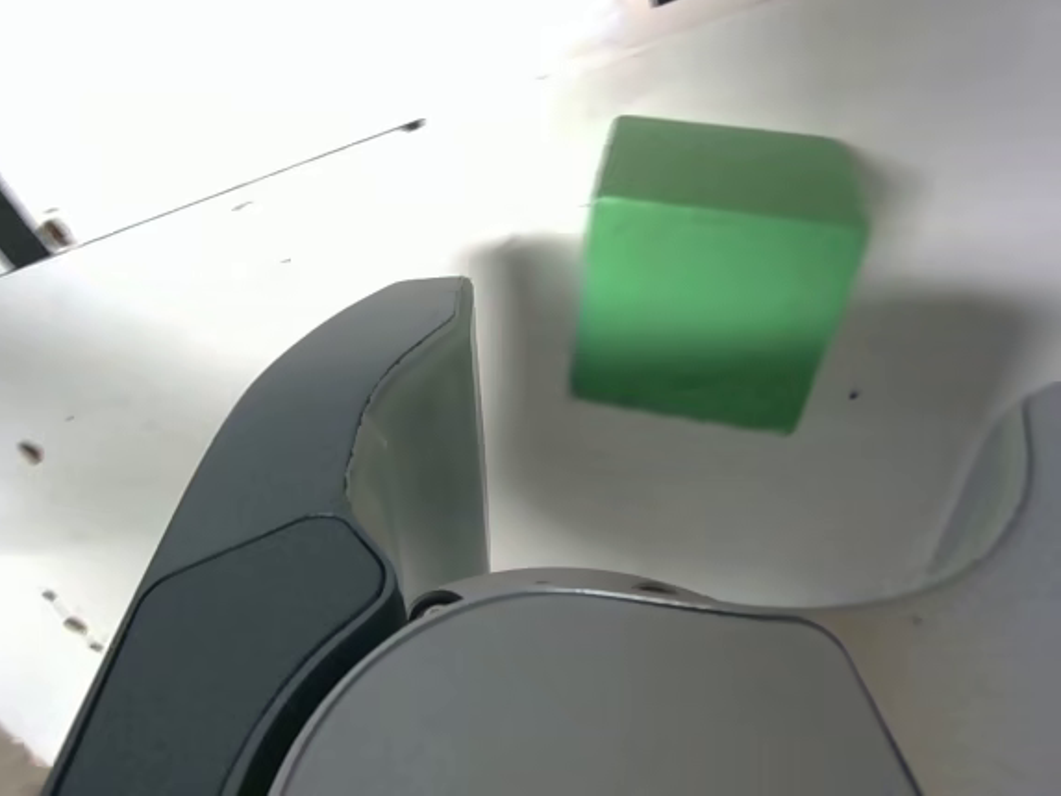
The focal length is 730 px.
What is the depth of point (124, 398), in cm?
22.8
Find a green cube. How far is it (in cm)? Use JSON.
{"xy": [721, 274], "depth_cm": 10.8}
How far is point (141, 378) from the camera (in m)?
0.220
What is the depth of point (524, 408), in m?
0.187
